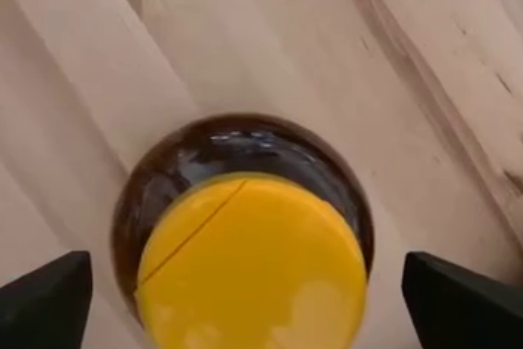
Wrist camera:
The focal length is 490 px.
> How far left or right of the fingertips is the yellow cap at (249,281) (cm)?
Left by 0.2 cm.
